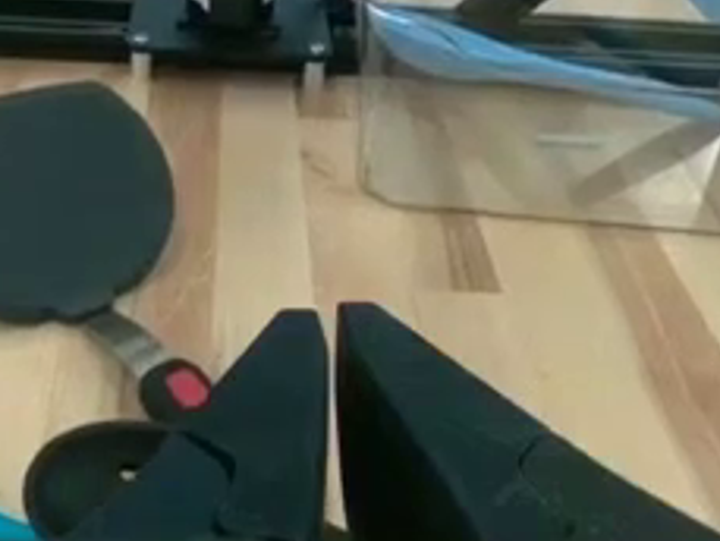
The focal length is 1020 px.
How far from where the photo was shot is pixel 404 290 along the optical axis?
0.472 metres

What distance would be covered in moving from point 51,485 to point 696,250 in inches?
13.61

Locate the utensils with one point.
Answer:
(89, 476)

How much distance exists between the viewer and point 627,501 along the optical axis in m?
0.068

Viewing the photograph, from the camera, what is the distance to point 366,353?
0.093 metres

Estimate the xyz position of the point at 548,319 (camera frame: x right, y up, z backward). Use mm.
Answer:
(82, -21, -468)

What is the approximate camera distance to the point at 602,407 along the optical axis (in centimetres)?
42.8

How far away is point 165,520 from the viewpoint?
6.3 centimetres

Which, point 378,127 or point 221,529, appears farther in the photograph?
point 378,127

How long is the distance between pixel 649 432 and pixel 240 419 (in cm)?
36.6

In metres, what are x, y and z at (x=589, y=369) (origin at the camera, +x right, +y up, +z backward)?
(0.094, -0.040, -0.446)

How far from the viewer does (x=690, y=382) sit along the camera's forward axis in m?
0.447

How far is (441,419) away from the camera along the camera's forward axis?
0.261ft

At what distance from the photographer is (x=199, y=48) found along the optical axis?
0.605 m

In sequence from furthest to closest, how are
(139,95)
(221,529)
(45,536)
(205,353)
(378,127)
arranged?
(139,95) > (378,127) > (205,353) > (45,536) > (221,529)

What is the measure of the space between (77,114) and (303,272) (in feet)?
0.419

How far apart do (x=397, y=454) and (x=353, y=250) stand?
1.354ft

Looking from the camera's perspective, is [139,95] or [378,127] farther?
[139,95]
